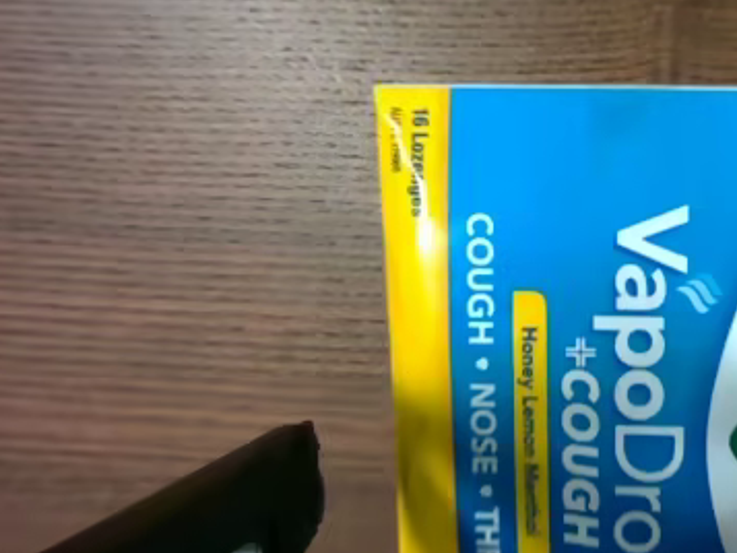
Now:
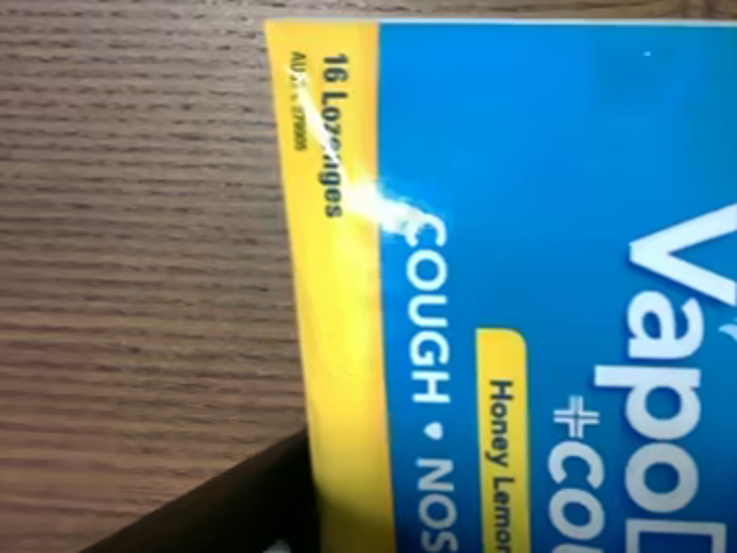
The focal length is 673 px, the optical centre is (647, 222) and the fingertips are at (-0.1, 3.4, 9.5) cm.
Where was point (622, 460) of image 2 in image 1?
[612, 382]
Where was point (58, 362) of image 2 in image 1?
[179, 338]
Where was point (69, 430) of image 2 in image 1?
[184, 393]
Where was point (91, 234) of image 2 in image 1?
[210, 239]
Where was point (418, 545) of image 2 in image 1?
[469, 448]
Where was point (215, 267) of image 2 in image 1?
[302, 263]
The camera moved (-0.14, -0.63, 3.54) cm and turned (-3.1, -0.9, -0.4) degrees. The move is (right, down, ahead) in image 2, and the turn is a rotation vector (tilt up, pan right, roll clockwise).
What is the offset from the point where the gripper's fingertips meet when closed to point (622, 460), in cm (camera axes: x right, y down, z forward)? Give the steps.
Match in image 1: (612, 382)
Lens distortion: small
Without the rotation = (612, 382) rotated by (3.1, 0.9, 0.4) degrees = (622, 344)
Disparity in y = 344 − 460 = -116 px
Pixels from centre = 344 − 222 = 122 px
Depth = (focal length × move down − pixels from centre × move ahead) ÷ disparity = (673 × (-0.63) − 122 × 3.54) ÷ (-116) = (-423.99 − 431.88) ÷ (-116) = -855.87 ÷ (-116) = 7.4 cm
Right of the camera = (x − centre x) × depth ÷ focal length = (622 − 647) × 7.4 ÷ 673 = -0.3 cm
Down from the camera = (y − centre y) × depth ÷ focal length = (460 − 222) × 7.4 ÷ 673 = 2.6 cm
Offset = (right, down, depth) − fingertips = (-0.3, 2.6, 7.4) − (-0.1, 3.4, 9.5) = (-0.2, -0.8, -2.1) cm
Would the fingertips close on that exact spot? maybe
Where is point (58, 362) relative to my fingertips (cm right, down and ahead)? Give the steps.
Match in image 1: (179, 338)
Lens distortion: small
Without the rotation = (179, 338) rotated by (3.1, 0.9, 0.4) degrees = (197, 297)
Disparity in x = 197 − 58 = 139 px
Pixels from centre = 197 − 647 = -450 px
Depth = (focal length × move right − pixels from centre × move ahead) ÷ disparity = (673 × (-0.14) − (-450) × 3.54) ÷ 139 = (-94.22 − (-1593)) ÷ 139 = 1498.78 ÷ 139 = 10.8 cm
Right of the camera ≈ -9.6 cm
Down from the camera ≈ 2.3 cm
Offset = (right, down, depth) − fingertips = (-9.6, 2.3, 10.8) − (-0.1, 3.4, 9.5) = (-9.5, -1.1, 1.3) cm
Would the fingertips close on that exact spot? no
